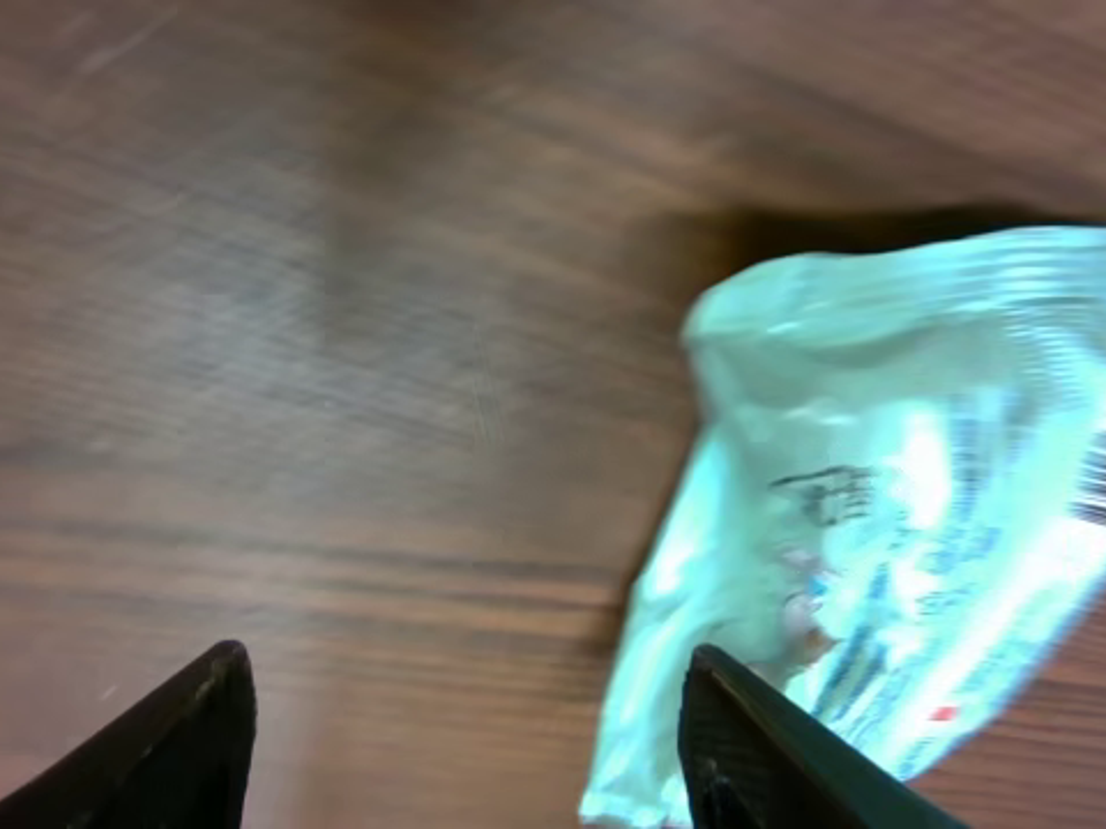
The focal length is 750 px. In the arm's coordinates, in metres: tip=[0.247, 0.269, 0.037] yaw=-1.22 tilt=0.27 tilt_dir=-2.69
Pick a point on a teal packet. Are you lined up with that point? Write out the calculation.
Teal packet: at (950, 450)
Going straight down, the gripper lands at: (459, 453)
Gap right in the image ≈ 0.065 m
Gap up in the image ≈ 0.021 m
Image right, in the arm's axes = (cos(yaw), sin(yaw)) = (cos(-1.22), sin(-1.22)) = (0.344, -0.939)
Image up, in the arm's axes = (-sin(yaw), cos(yaw)) = (0.939, 0.344)
Move = gap right · image right + gap up · image up = 0.065 · (0.344, -0.939) + 0.021 · (0.939, 0.344) = (0.042, -0.054) m
Target = tip + move = (0.247, 0.269) + (0.042, -0.054) = (0.289, 0.215) m
Distance to move = √(0.042² + (-0.054)²) = 0.068 m
Lined up (within 0.02 m)? 0.068 ≥ 0.02, so no
